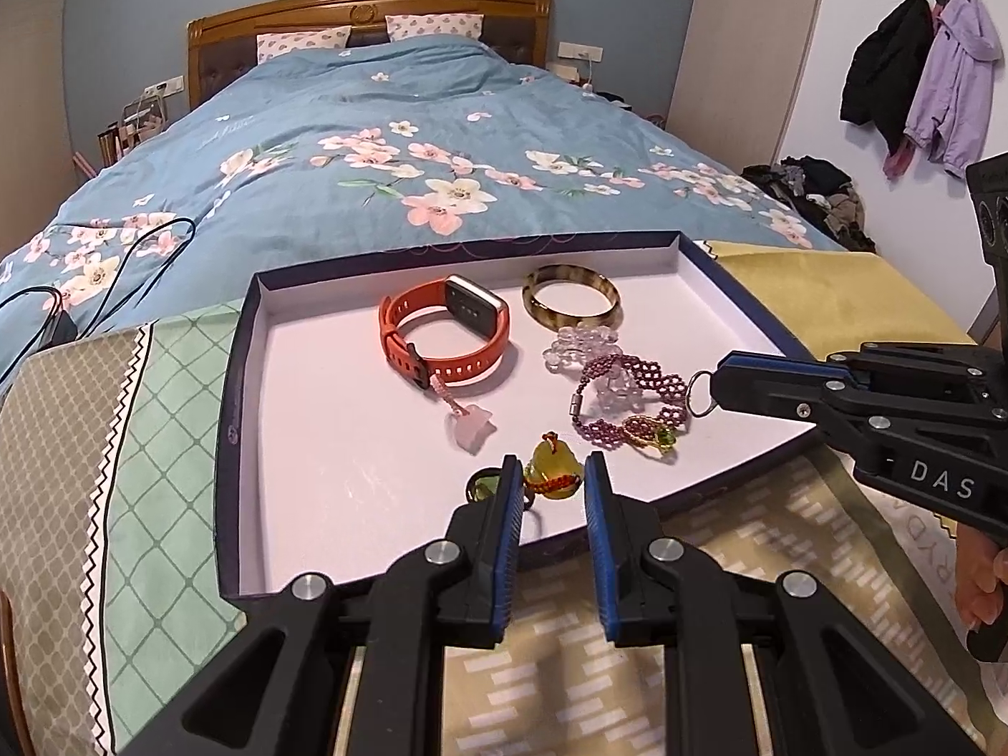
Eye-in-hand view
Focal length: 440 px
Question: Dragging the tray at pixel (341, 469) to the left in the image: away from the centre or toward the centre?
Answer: Away from the centre

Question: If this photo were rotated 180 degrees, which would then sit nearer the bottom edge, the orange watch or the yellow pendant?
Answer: The orange watch

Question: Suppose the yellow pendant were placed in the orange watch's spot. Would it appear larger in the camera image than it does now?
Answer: No

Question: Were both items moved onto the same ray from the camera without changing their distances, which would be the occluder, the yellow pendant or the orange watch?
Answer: The yellow pendant

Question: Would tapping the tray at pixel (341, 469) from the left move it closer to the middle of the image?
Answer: Yes

